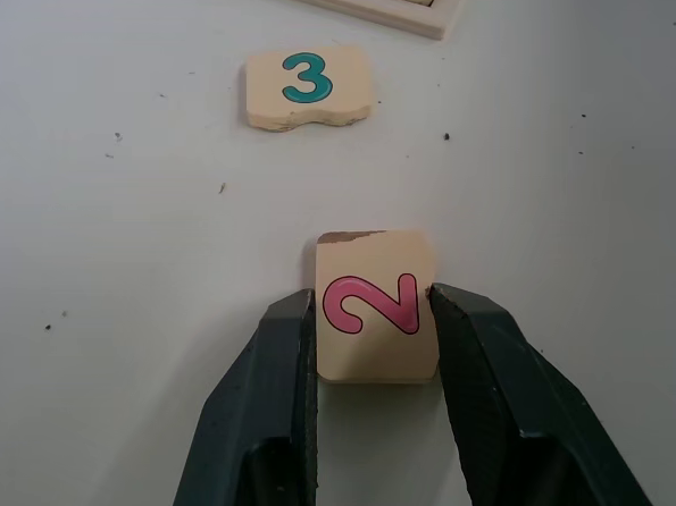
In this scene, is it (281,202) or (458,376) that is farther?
(281,202)

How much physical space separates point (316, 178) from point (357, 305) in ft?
0.132

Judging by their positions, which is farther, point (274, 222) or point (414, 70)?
point (414, 70)

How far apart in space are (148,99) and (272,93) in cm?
3.7

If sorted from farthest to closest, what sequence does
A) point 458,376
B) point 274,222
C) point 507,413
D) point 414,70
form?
point 414,70 > point 274,222 > point 458,376 > point 507,413

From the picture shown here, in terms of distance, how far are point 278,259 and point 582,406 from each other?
71mm

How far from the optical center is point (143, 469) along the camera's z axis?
0.089 m

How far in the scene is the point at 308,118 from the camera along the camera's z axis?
12.6cm

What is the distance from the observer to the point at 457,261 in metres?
0.111

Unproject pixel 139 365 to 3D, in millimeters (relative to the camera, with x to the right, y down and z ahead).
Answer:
(-44, 25, 98)

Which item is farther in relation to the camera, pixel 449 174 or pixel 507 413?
pixel 449 174

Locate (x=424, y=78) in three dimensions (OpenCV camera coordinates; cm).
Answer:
(2.6, -5.3, 13.7)

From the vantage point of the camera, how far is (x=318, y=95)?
128mm

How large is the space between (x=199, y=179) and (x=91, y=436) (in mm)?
66

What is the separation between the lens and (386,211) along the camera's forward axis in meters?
0.117

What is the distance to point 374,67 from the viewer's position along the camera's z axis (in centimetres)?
13.8

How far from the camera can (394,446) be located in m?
0.092

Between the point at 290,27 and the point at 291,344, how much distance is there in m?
0.113

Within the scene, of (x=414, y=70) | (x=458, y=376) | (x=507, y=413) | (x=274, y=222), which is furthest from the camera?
(x=414, y=70)

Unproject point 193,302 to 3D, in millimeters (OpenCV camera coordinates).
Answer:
(-34, 12, 105)

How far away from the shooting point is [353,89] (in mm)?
130

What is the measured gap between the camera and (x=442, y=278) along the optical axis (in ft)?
0.359

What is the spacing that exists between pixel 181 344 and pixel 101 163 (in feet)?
0.188
